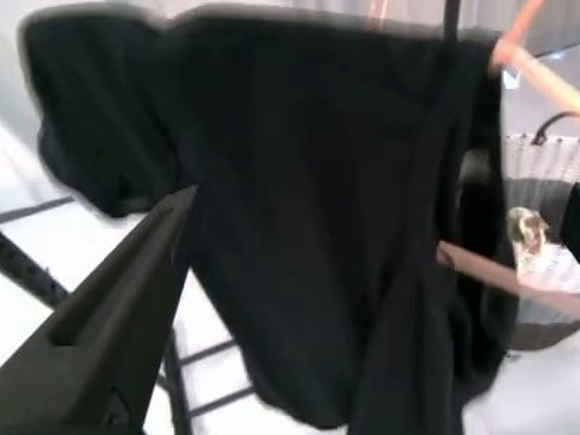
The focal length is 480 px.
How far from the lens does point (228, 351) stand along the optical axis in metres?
1.301

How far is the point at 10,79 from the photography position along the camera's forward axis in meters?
1.167

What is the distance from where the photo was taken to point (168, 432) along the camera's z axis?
47.16 inches

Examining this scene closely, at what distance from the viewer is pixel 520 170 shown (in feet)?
3.529

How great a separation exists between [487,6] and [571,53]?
1.541 feet

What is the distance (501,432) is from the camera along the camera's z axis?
106.4 cm

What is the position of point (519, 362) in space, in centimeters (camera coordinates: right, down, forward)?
(57.9, 36.8, 113.9)

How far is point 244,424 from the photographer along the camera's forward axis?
1185 mm

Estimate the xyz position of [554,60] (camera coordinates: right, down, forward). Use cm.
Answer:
(93.2, -55.6, 156.6)

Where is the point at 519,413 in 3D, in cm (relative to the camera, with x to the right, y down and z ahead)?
(54.7, 47.0, 107.7)

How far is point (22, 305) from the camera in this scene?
4.885ft

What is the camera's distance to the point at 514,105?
1632 mm

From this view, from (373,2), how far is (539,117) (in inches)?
31.10

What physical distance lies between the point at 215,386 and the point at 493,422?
2.277 ft

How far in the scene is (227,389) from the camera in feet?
4.086
